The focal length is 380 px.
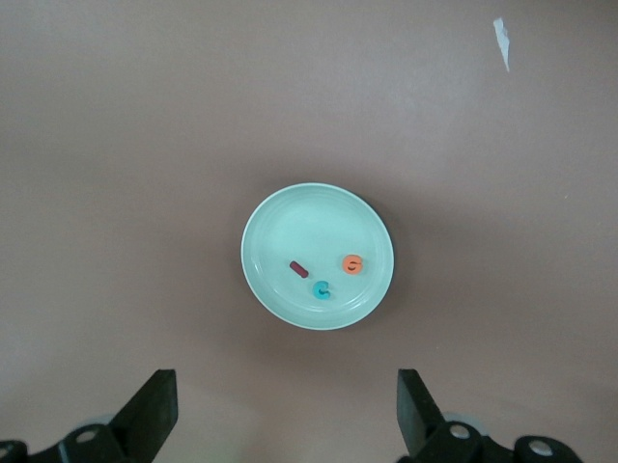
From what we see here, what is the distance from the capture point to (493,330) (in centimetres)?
48.4

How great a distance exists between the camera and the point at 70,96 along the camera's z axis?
510mm

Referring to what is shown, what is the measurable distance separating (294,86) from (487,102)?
0.222 metres

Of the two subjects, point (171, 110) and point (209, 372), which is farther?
point (209, 372)

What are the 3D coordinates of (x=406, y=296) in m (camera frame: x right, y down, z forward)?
(0.124, 0.081, 0.495)

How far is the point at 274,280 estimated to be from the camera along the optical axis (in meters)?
0.516

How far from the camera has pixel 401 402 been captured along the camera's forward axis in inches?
5.71

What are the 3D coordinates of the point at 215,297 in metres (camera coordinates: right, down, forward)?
(-0.142, 0.091, 0.551)

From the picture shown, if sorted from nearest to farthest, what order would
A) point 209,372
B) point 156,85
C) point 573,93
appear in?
point 573,93 → point 156,85 → point 209,372

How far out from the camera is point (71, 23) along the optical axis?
0.483 m

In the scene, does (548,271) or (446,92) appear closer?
(446,92)

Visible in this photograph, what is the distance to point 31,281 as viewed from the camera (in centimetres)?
60.8

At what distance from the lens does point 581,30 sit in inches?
15.10

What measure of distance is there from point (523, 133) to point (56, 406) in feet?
2.823

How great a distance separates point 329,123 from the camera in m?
0.456

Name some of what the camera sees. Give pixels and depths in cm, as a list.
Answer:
- green plate (290, 221): 49.3 cm

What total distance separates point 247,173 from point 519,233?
346 mm

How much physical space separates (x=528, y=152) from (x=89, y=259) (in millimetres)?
625
